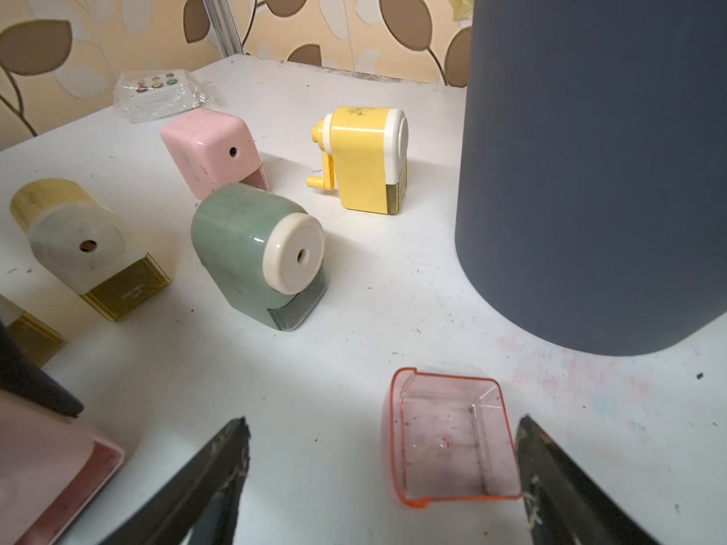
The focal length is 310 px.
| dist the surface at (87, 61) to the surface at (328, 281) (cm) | 62.6 |
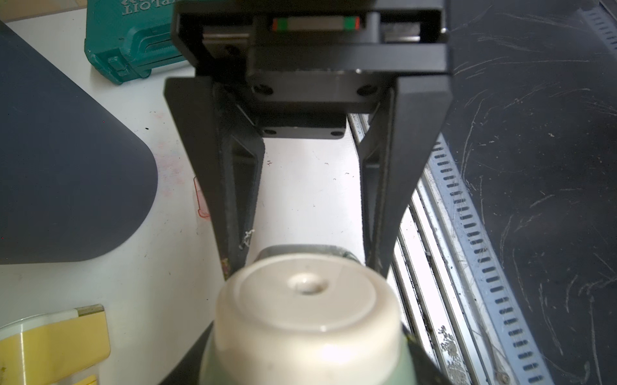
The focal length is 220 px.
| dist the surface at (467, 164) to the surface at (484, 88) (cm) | 13.8 |
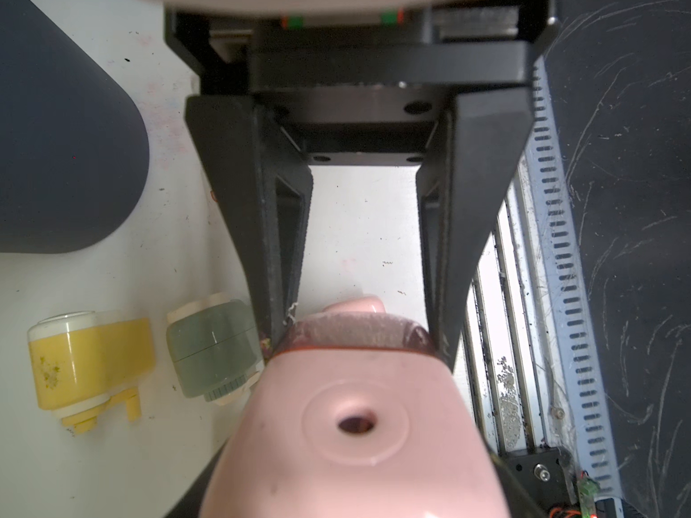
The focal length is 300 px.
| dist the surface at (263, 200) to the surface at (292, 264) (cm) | 3.3 |
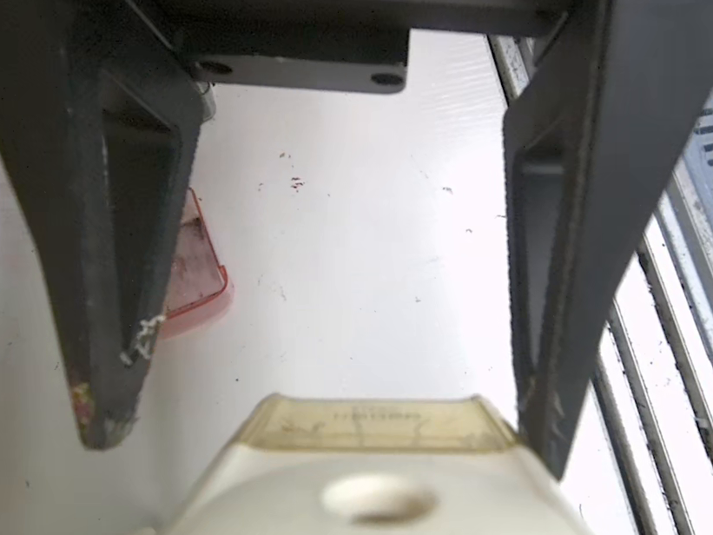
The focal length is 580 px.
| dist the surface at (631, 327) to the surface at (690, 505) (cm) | 8.7 |
